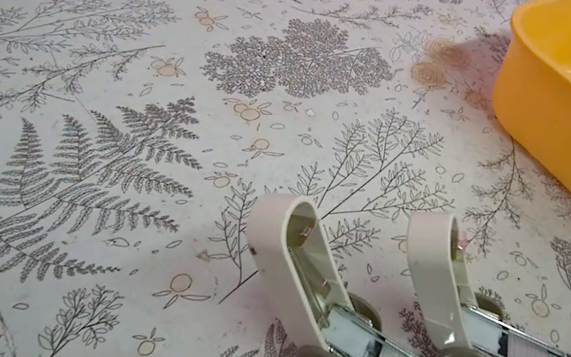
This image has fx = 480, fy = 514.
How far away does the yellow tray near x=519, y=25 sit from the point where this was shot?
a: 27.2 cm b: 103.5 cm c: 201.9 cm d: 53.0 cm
a
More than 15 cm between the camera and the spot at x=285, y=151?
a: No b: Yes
b
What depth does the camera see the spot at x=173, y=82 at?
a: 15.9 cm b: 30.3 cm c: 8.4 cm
b
